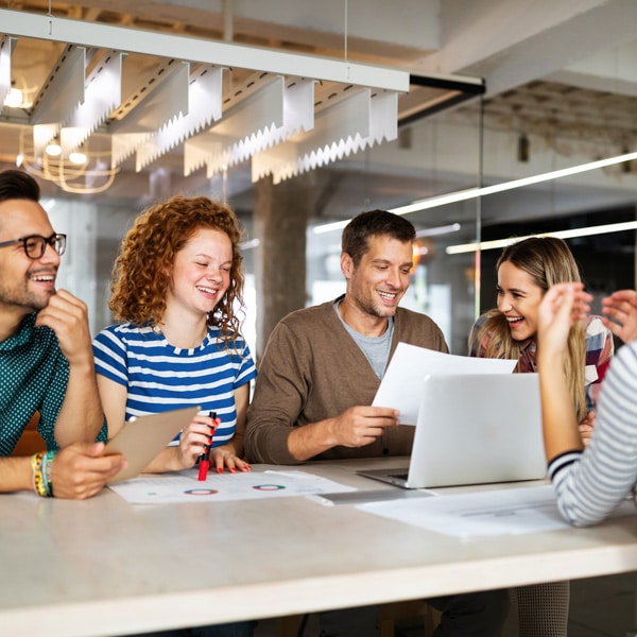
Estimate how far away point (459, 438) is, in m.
1.765
